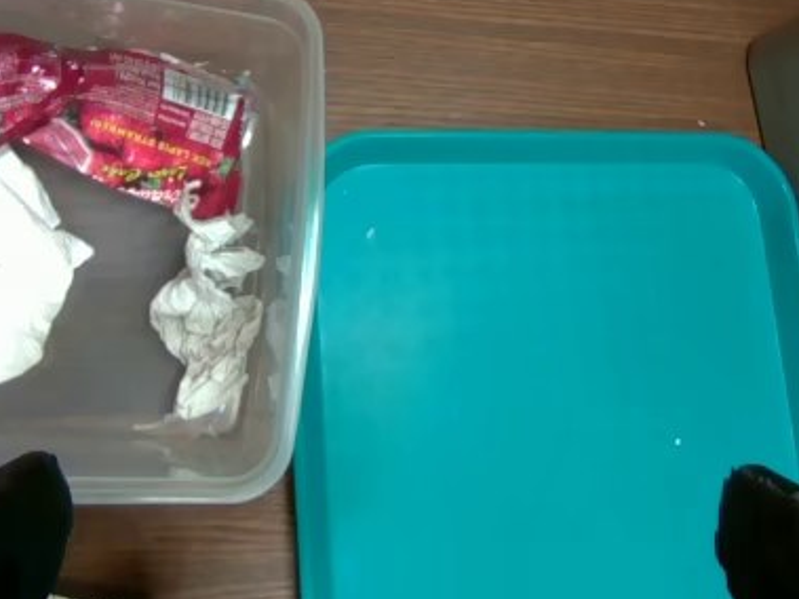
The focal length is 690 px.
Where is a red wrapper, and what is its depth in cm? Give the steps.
Pixel: (121, 110)
Endpoints: (64, 164), (103, 48)
Size in pixels = √((103 − 64)² + (164 − 48)²) = 122 px
Physical size ≈ 5.5 cm
Distance = focal length × physical size / size in pixels = 690 × 5.5 / 122 = 31.1 cm
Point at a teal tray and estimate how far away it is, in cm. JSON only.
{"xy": [566, 353], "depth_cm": 36.8}
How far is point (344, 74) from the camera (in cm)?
36.9
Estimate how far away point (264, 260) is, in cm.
30.6
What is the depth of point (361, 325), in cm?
34.5
